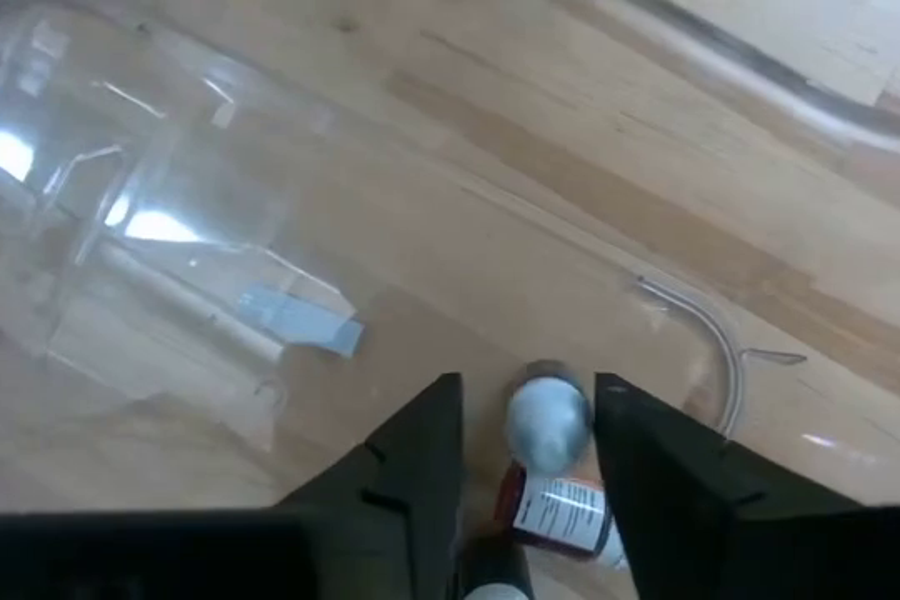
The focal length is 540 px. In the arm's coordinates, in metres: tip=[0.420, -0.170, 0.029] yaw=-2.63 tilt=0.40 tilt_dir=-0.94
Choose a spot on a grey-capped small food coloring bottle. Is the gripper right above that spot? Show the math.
Grey-capped small food coloring bottle: pixel (547, 415)
Going straight down, the gripper lands at: (531, 381)
Gap right in the picture ~ 0.003 m
Gap up in the picture ~ -0.006 m
Picture right, in the arm's axes = (cos(yaw), sin(yaw)) = (cos(-2.63), sin(-2.63)) = (-0.872, -0.490)
Picture up, in the arm's axes = (-sin(yaw), cos(yaw)) = (0.490, -0.872)
Move = gap right * picture right + gap up * picture up = 0.003 * (-0.872, -0.490) + (-0.006) * (0.490, -0.872) = (-0.006, 0.004) m
New position = tip + move = (0.420, -0.170) + (-0.006, 0.004) = (0.414, -0.166) m
Distance to move = sqrt((-0.006)**2 + 0.004**2) = 0.007 m
Lined up (within 0.02 m)? 0.007 < 0.02, so yes
